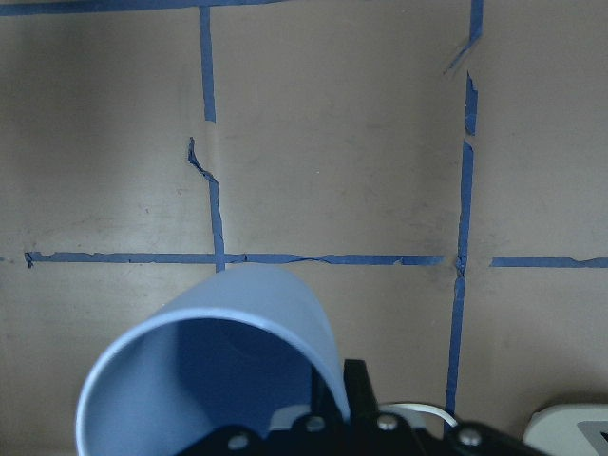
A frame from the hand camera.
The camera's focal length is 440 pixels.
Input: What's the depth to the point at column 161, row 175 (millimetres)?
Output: Close to 425 millimetres.
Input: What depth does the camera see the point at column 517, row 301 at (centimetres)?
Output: The camera is 43 centimetres from the point at column 517, row 301.
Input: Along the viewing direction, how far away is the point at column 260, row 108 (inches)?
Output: It's 16 inches away.
